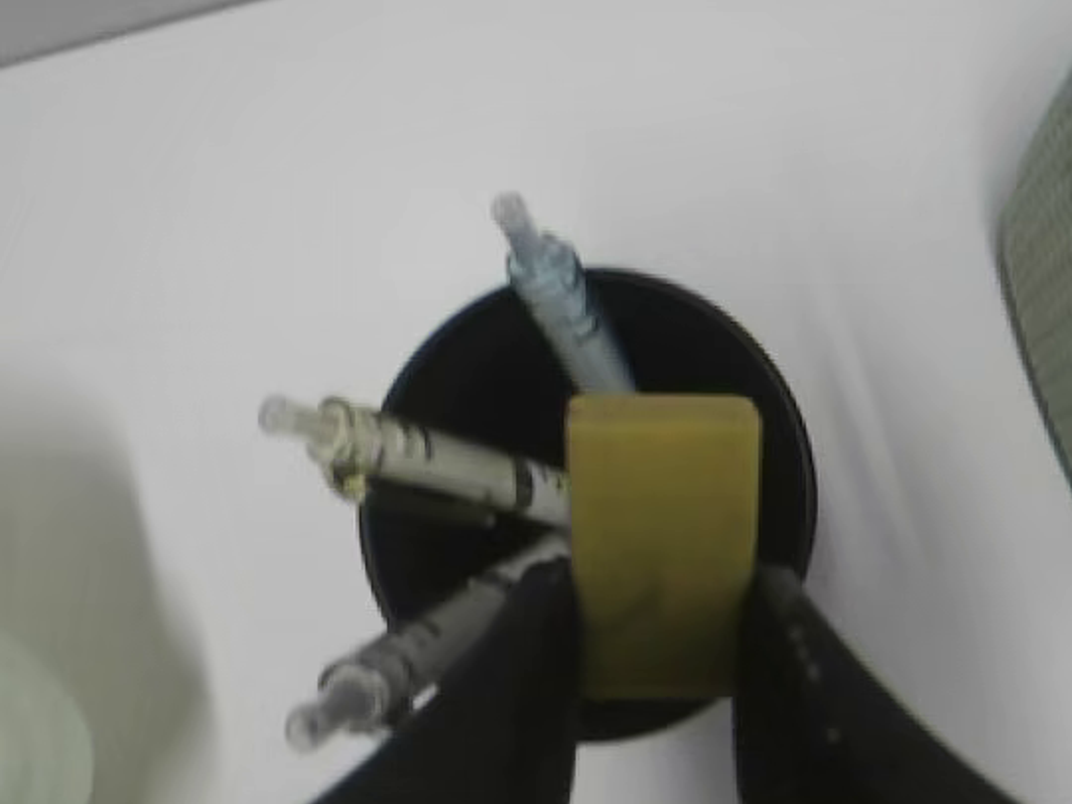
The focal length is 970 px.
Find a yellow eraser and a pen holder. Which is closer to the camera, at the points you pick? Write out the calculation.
Yellow eraser: at (664, 465), depth ≈ 11.2 cm
Pen holder: at (487, 382), depth ≈ 19.9 cm
Depths: 11.2 < 19.9
Closer: yellow eraser
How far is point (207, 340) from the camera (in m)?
0.287
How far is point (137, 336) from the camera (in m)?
0.287
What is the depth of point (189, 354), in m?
0.286
